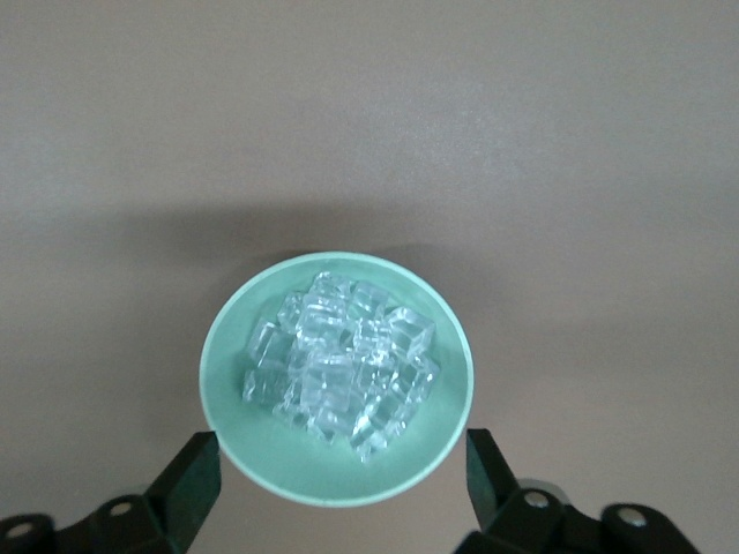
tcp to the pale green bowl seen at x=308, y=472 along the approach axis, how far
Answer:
Around 8 cm forward.
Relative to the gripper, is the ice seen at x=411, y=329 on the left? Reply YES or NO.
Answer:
NO
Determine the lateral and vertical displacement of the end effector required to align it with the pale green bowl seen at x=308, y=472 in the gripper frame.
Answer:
It's 2 cm left and 6 cm down.
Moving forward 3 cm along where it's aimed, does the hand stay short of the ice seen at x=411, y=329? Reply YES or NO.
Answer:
YES
